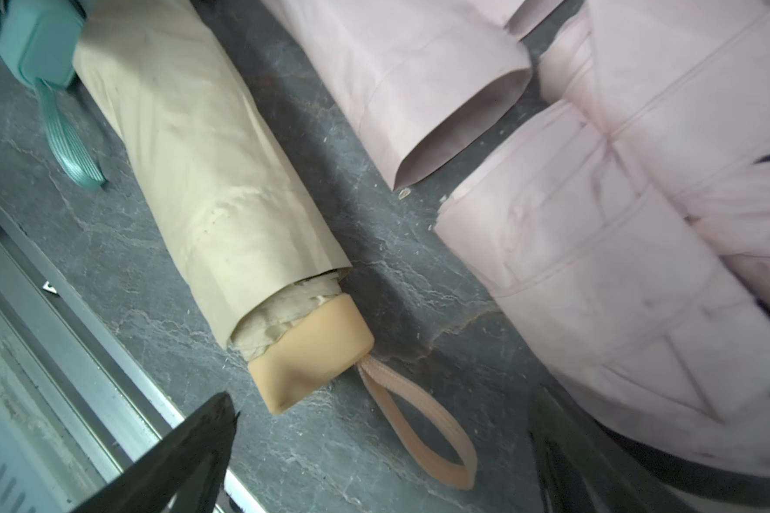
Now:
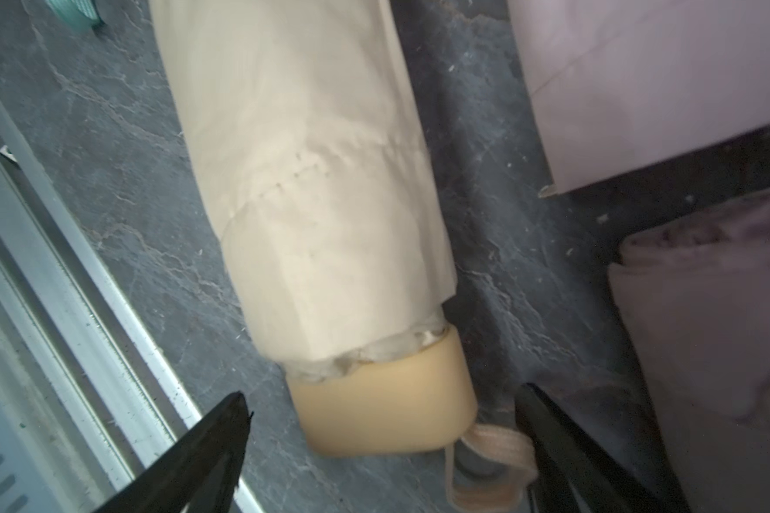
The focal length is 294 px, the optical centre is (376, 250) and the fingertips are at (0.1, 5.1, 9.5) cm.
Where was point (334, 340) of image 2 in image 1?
[245, 304]
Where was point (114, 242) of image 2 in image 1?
[127, 325]
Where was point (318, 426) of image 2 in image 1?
[266, 383]
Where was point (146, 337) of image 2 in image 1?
[157, 392]
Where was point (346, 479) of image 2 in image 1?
[324, 457]
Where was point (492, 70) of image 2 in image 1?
[349, 133]
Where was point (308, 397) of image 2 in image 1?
[257, 367]
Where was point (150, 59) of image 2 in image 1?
[139, 193]
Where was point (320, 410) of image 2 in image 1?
[267, 374]
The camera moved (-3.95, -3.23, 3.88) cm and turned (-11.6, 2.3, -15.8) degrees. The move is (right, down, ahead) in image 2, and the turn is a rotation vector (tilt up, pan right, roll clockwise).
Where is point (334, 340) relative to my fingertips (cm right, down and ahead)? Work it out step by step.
In image 1: (245, 304)
Lens distortion: small
Corrected for the turn = (245, 304) rotated by (11.6, -2.3, 15.8) degrees = (230, 205)
Parallax in y = 205 − 340 = -135 px
Pixels from centre = 205 − 250 = -45 px
Depth = (focal length × move down − pixels from centre × move ahead) / parallax = (294 × (-3.23) − (-45) × 3.88) / (-135) = (-949.62 − (-174.6)) / (-135) = -775.02 / (-135) = 5.7 cm
Right of the camera ≈ -0.8 cm
Down from the camera ≈ 1.6 cm
From the fingertips = (right, down, depth) − fingertips = (-0.8, 1.6, 5.7) − (0.1, 5.1, 9.5) = (-0.9, -3.5, -3.8) cm
Would the fingertips close on that exact spot? no
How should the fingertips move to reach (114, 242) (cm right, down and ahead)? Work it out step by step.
In image 1: (127, 325)
Lens distortion: small, but non-square pixels can throw off triangulation
Estimated depth ≈ 12.8 cm
Right of the camera = (x − centre x) × depth / focal length = (114 − 376) × 12.8 / 294 = -11.4 cm
Down from the camera = (y − centre y) × depth / focal length = (242 − 250) × 12.8 / 294 = -0.3 cm
From the fingertips = (right, down, depth) − fingertips = (-11.4, -0.3, 12.8) − (0.1, 5.1, 9.5) = (-11.5, -5.4, 3.3) cm
Would the fingertips close on that exact spot? no
